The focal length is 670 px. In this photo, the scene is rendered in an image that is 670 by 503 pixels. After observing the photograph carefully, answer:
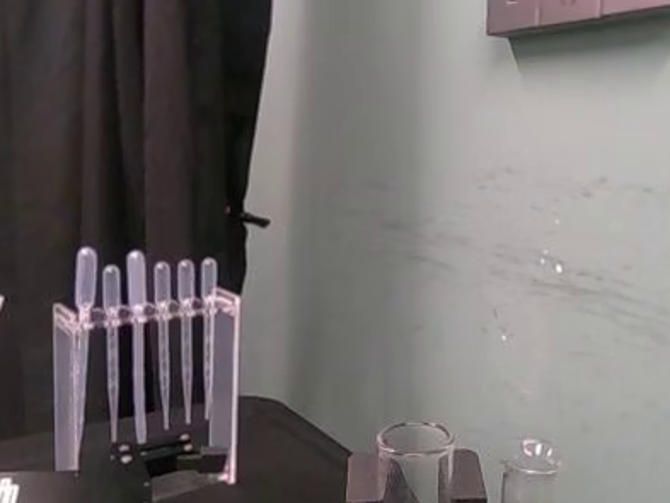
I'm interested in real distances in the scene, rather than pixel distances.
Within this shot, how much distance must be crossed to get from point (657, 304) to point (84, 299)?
0.59m

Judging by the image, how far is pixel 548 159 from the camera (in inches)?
33.48

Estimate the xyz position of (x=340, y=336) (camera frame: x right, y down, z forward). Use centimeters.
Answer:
(1.1, 16.4, 129.9)

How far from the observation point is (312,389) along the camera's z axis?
1.40 m

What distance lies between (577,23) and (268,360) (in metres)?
1.05

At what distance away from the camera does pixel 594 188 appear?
0.79 metres

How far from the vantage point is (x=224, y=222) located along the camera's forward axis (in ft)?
3.43

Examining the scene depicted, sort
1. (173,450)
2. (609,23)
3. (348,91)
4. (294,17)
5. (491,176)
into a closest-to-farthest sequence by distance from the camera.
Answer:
(173,450), (609,23), (491,176), (348,91), (294,17)

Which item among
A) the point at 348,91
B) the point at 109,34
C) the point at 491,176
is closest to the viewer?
the point at 491,176

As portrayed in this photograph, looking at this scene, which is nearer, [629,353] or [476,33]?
[629,353]

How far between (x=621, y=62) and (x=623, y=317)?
11.73 inches

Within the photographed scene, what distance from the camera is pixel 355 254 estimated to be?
1.24 m

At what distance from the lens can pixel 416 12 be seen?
105.6cm

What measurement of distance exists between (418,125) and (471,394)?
1.406ft

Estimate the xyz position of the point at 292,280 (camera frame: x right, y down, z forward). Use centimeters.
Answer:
(-9.0, 6.2, 144.9)

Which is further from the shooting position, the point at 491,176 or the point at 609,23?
the point at 491,176

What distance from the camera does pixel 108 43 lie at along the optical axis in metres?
1.06

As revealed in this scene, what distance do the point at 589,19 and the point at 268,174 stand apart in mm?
894

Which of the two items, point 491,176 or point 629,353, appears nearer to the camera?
point 629,353

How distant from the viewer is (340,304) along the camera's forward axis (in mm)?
1293

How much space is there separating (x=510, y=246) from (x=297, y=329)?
63.9cm

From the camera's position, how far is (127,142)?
1050mm

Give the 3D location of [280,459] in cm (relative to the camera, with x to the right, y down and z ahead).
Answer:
(-5.9, 22.7, 74.0)
